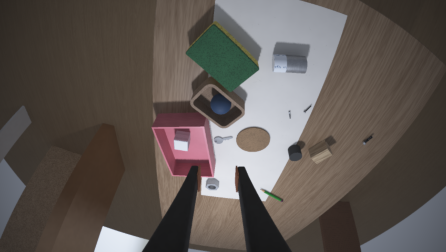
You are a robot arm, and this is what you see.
Is the tray at 205,100 farther from the camera than the key at 221,139? Write 1 for yes and 0 for no.

0

The coaster at 253,139 closer than 100cm to the lens? Write 1 for yes and 0 for no.

1

From the camera, how far is the sponge at 223,57? Answer in centimeters.

33.8

Who's closer to the camera, the cube at 182,140 or the spot at pixel 297,27?

spot at pixel 297,27

What distance is the battery at 289,63 from the camera at? Answer in centimeters.

33.6

what is distance of the ball at 220,103 to the camera
Answer in centimeters.

39.3

How do the spot at pixel 292,107 and the spot at pixel 34,187 compare, which is closer to the camera?

spot at pixel 292,107

Is the spot at pixel 268,54 nearer than 20cm to the camera or not? Write 1 for yes and 0 for no.

0

